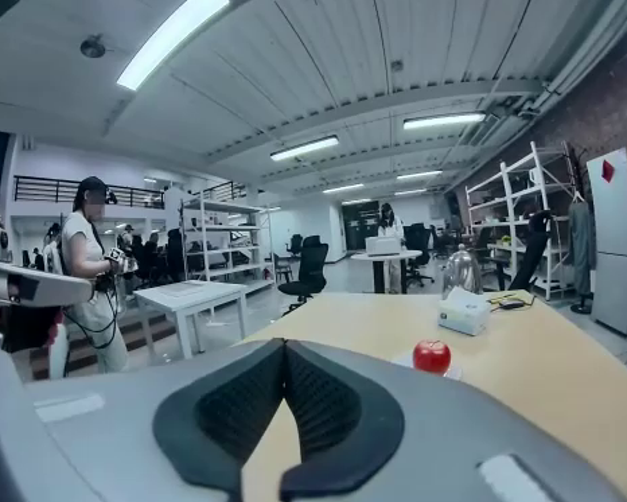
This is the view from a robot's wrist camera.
Operator: depth of the spot at pixel (276,337)
Give it in feet.
Robot: about 2.1 feet
Operator: whats closer to the camera the spot at pixel (166,97) or the spot at pixel (400,272)
Robot: the spot at pixel (166,97)
Operator: Please verify whether the lens is less than 4 feet from the spot at pixel (203,334). Yes or no?
Robot: no
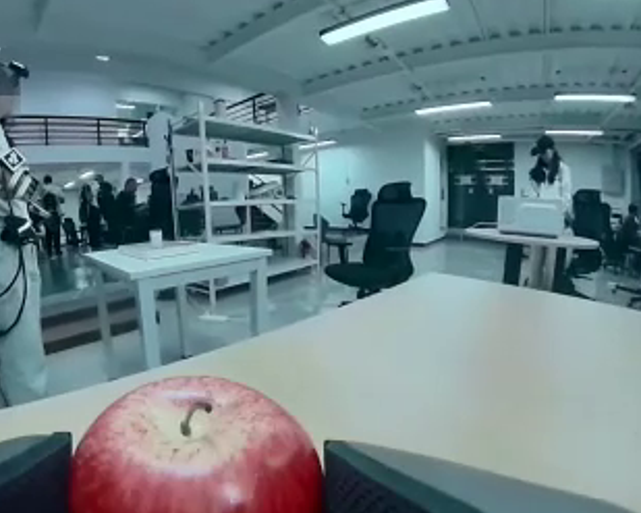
Operator: depth of the spot at pixel (353,185)
Give it in feet.
Robot: about 21.6 feet
Operator: whats closer to the camera the spot at pixel (212,287) or the spot at pixel (276,345)
Robot: the spot at pixel (276,345)
Operator: Please verify whether the lens is less than 50 feet from the spot at pixel (148,96). Yes or no?
Robot: yes
